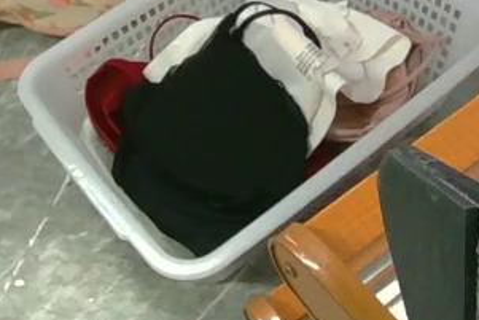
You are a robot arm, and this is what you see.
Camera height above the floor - 52.1 cm
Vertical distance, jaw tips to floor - 40.0 cm
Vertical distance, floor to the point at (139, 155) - 8.1 cm
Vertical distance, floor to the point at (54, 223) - 0.0 cm
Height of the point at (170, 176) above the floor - 9.0 cm
